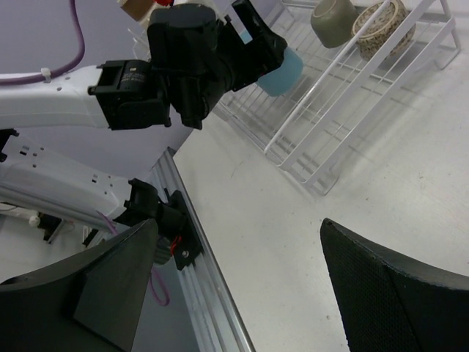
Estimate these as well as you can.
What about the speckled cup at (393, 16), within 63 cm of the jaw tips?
yes
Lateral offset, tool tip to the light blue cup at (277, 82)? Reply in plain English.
The side-to-side move that centers the gripper on the light blue cup at (277, 82) is 6.1 cm right.
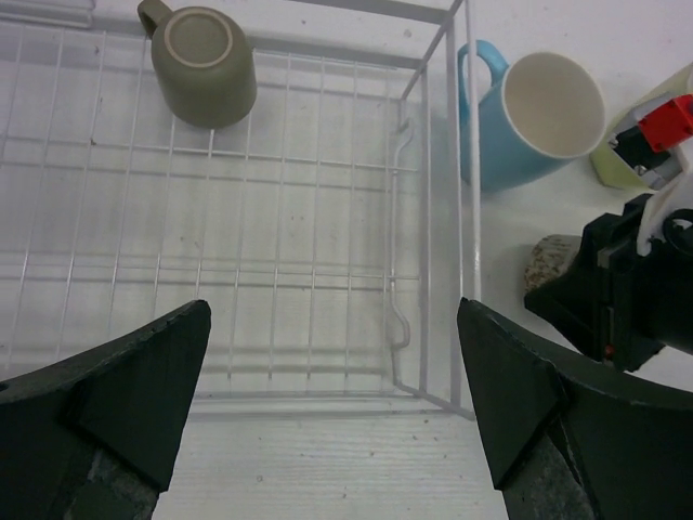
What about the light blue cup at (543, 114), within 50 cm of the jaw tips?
yes
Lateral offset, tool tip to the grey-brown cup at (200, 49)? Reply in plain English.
The side-to-side move that centers the gripper on the grey-brown cup at (200, 49) is 8.3 cm left.
